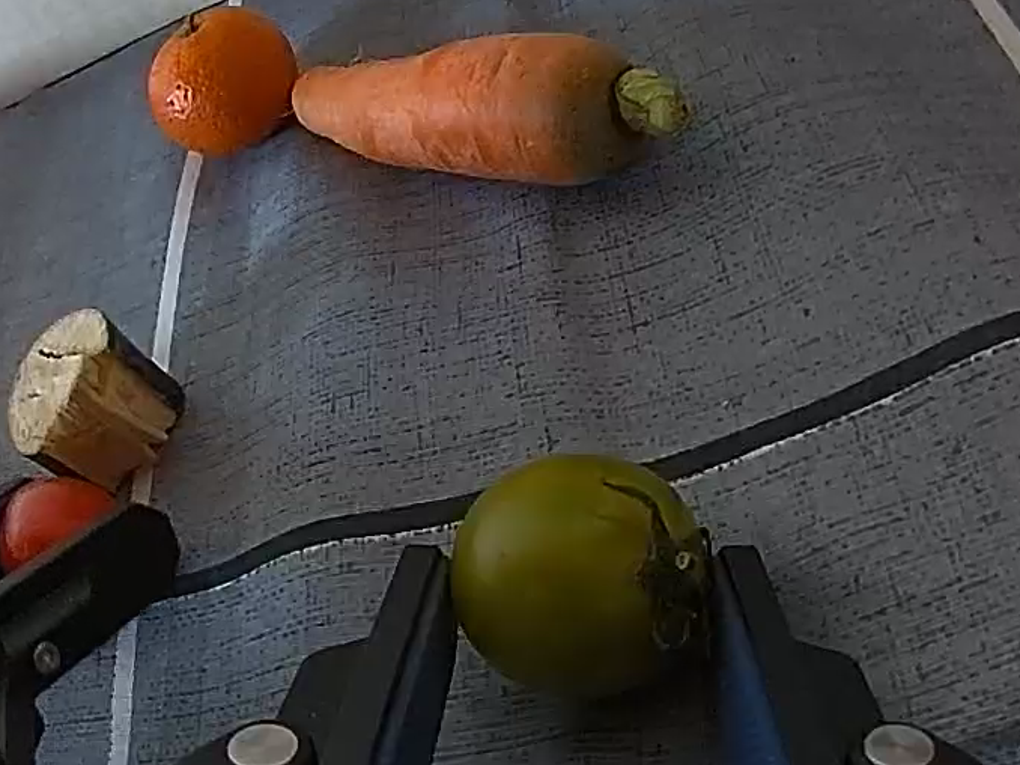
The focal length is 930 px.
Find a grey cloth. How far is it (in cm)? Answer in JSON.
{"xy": [868, 309], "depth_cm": 14.4}
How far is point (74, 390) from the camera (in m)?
0.157
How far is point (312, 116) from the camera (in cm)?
20.6
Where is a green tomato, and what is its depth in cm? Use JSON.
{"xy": [576, 553], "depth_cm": 10.5}
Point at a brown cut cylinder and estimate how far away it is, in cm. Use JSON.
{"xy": [91, 411], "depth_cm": 16.0}
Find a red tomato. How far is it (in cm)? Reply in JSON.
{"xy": [57, 506], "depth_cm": 14.7}
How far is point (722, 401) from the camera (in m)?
0.143
